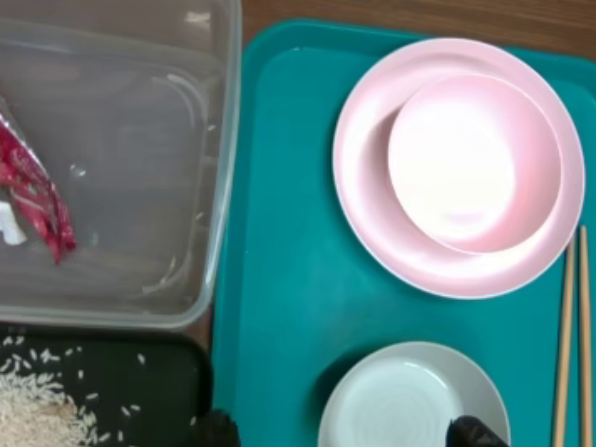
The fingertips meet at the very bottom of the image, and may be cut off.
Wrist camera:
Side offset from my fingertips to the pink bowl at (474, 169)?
right by 9.4 centimetres
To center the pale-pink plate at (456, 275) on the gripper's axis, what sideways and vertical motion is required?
right by 7.7 centimetres / down by 11.2 centimetres
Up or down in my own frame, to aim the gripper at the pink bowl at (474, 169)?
down
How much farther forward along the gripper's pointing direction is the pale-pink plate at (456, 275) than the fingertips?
25.8 centimetres
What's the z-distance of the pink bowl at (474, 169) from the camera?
39.4 centimetres
